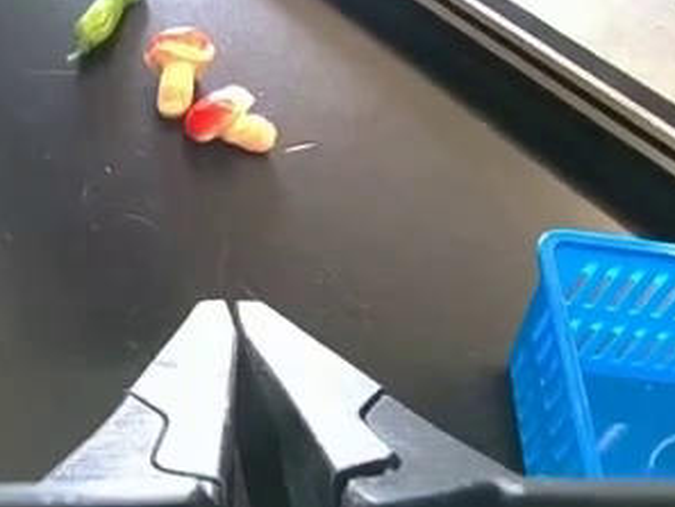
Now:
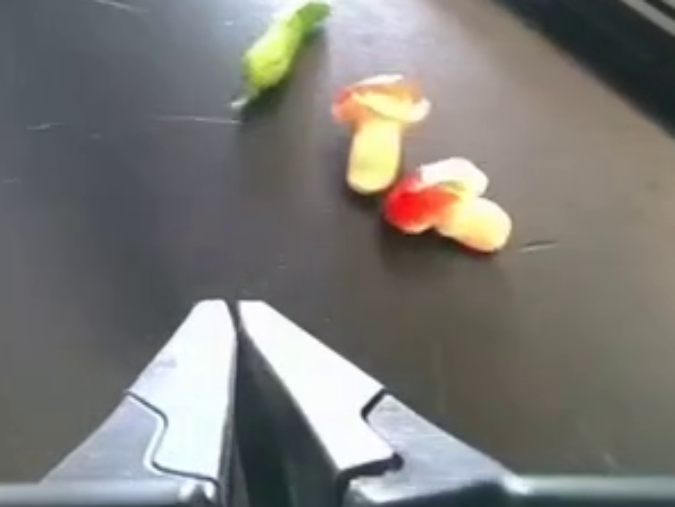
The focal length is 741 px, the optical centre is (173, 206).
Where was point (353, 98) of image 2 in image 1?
[156, 46]
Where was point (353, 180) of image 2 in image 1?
[162, 108]
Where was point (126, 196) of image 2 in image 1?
out of view
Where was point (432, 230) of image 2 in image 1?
[218, 139]
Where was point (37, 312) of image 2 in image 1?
out of view
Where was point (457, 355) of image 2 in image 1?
[238, 224]
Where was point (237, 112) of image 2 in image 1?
[73, 64]
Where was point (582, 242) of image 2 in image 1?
[334, 142]
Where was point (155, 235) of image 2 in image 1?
[11, 158]
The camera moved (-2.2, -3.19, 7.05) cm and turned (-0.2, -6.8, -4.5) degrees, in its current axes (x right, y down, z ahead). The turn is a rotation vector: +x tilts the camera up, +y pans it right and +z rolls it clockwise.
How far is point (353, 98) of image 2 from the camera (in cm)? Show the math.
Same point in image 1: (156, 46)
Lens distortion: small
With the camera's turn undone = (156, 46) rotated by (0.2, 6.8, 4.5) degrees = (257, 45)
Parallax in x = 257 - 353 = -96 px
Pixels from centre = 257 - 173 = 84 px
Depth = (focal length * move right - pixels from centre * move ahead) / parallax = (741 * (-2.2) - 84 * 7.05) / (-96) = (-1630.2 - 592.2) / (-96) = -2222.4 / (-96) = 23.2 cm
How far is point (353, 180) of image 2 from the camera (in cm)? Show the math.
Same point in image 1: (162, 108)
Lens distortion: small
With the camera's turn undone = (162, 108) rotated by (0.2, 6.8, 4.5) degrees = (258, 108)
Parallax in x = 258 - 353 = -95 px
Pixels from centre = 258 - 173 = 85 px
Depth = (focal length * move right - pixels from centre * move ahead) / parallax = (741 * (-2.2) - 85 * 7.05) / (-95) = (-1630.2 - 599.25) / (-95) = -2229.45 / (-95) = 23.5 cm
